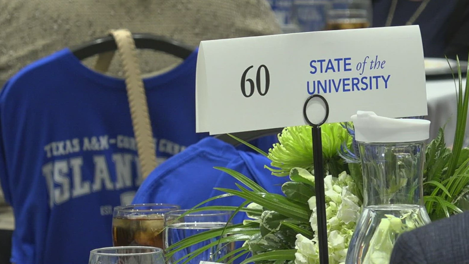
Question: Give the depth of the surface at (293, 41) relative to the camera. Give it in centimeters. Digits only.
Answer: 119.5

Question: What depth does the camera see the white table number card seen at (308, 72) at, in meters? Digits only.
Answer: 1.198

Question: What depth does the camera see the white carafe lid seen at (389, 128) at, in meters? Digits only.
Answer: 1.046

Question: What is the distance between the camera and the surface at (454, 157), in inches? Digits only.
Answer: 48.2

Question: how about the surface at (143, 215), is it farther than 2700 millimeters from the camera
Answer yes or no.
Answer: no

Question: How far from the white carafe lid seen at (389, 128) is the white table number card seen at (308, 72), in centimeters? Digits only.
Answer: 17.9

